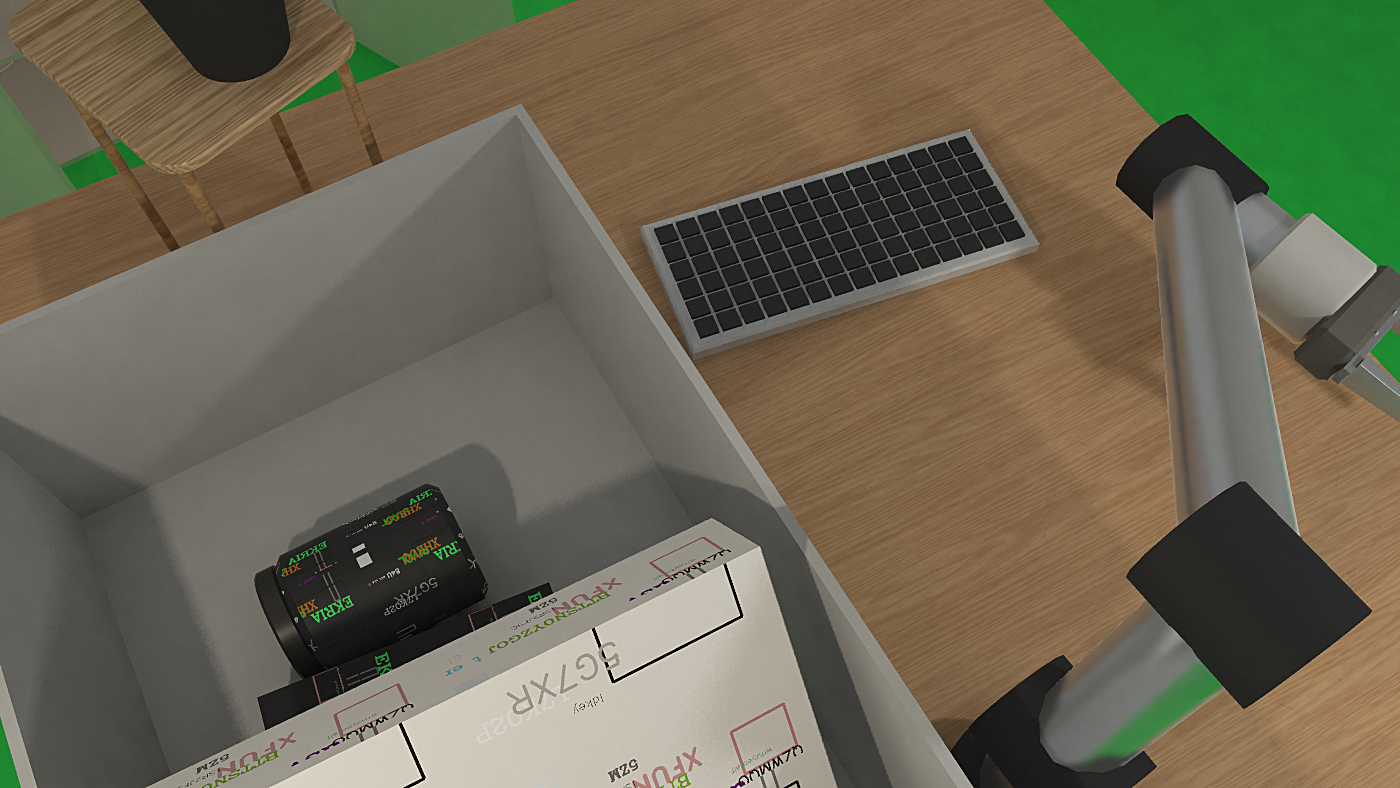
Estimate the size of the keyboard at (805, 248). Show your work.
Actual size ≈ 30.0 cm
Opposite edges: (665, 293), (1004, 186)
Apparent size = √((1004 − 665)² + (293 − 186)²) = 355 px
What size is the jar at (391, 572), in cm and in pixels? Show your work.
Actual size ≈ 13.1 cm
Opposite edges: (273, 632), (464, 537)
Apparent size = √((464 − 273)² + (632 − 537)²) = 213 px
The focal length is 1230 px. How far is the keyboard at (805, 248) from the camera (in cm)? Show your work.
Depth = focal length × actual size / apparent size = 1230 × 30.0 / 355 = 103.9 cm
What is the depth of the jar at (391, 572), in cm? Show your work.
Depth = focal length × actual size / apparent size = 1230 × 13.1 / 213 = 75.6 cm
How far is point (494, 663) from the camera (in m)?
0.576
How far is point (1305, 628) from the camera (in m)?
0.513
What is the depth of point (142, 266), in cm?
74.2
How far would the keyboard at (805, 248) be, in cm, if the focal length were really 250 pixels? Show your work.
Depth = focal length × actual size / apparent size = 250 × 30.0 / 355 = 21.1 cm
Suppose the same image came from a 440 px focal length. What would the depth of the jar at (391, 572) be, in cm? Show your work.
Depth = focal length × actual size / apparent size = 440 × 13.1 / 213 = 27.1 cm
